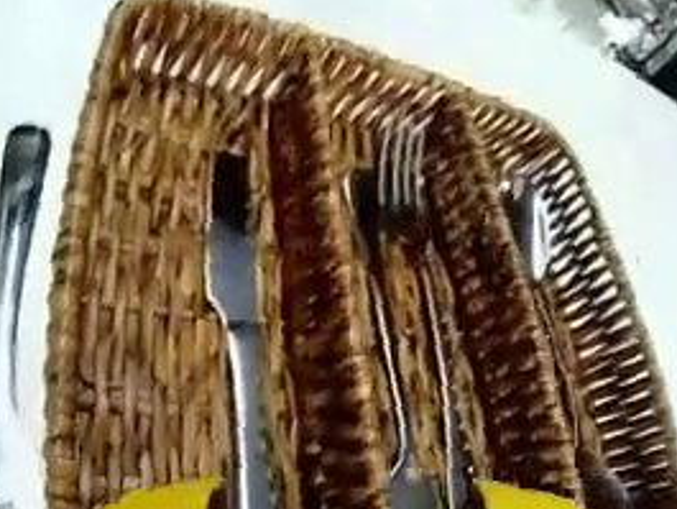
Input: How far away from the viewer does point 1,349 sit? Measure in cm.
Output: 15.1 cm
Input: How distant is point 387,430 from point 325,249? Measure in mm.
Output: 74 mm
